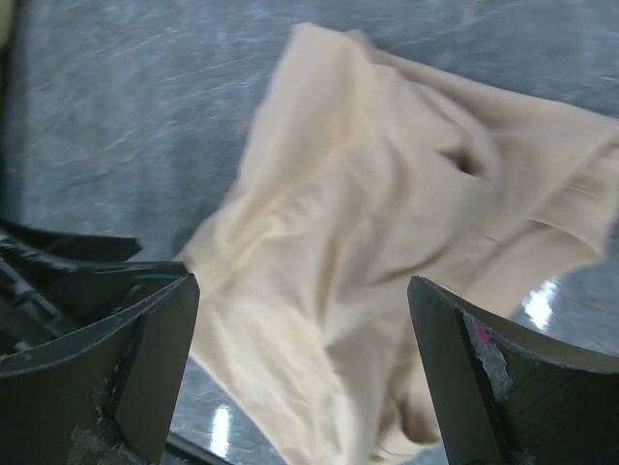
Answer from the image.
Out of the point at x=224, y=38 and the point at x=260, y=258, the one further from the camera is the point at x=224, y=38.
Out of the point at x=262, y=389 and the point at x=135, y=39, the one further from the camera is the point at x=135, y=39.
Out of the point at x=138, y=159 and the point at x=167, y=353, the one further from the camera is the point at x=138, y=159.
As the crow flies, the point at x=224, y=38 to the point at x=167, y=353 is 28.3 cm.
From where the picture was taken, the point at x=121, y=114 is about 37.5 cm away.
